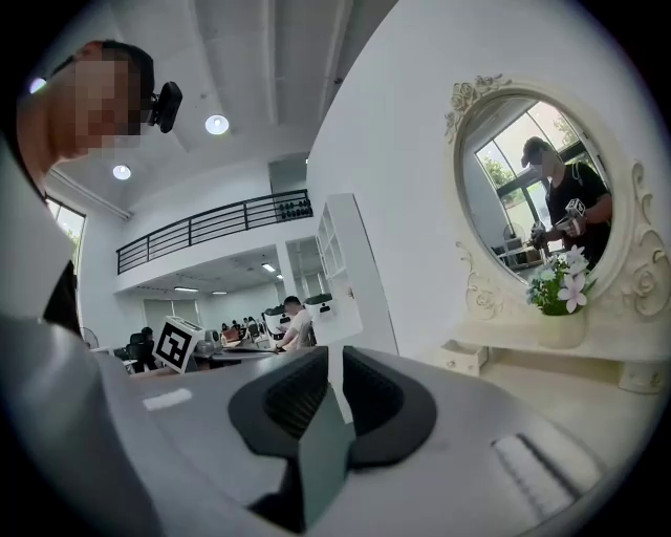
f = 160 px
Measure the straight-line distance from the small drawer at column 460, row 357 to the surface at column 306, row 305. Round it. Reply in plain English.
Around 2.4 metres.
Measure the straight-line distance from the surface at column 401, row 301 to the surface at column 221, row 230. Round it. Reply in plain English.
Around 4.1 metres.
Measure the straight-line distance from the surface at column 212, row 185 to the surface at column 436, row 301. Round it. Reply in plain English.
Around 5.4 metres.
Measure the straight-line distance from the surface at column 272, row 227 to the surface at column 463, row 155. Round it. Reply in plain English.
Around 3.6 metres.
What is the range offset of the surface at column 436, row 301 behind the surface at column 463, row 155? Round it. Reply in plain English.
0.3 metres farther.
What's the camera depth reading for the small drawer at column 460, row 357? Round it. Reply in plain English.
Roughly 0.4 metres.
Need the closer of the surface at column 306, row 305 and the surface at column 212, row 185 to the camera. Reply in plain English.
I'd say the surface at column 306, row 305.
